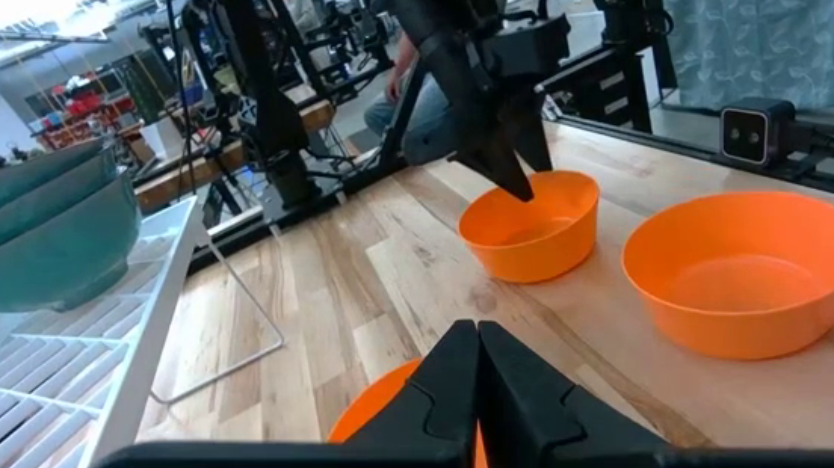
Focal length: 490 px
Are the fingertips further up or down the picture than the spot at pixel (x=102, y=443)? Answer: up
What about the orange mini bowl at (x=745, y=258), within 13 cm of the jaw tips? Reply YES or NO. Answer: NO
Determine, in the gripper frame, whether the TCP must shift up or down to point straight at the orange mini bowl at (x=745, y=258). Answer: down
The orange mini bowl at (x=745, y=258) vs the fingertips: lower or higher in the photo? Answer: higher
